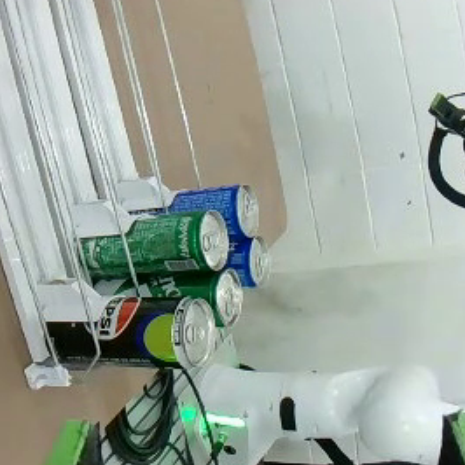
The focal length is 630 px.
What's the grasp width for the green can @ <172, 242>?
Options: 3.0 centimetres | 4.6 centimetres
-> 4.6 centimetres
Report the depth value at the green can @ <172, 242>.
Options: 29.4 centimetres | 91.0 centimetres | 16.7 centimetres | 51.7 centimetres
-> 51.7 centimetres
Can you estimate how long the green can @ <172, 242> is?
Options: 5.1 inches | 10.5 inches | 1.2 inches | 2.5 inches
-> 5.1 inches
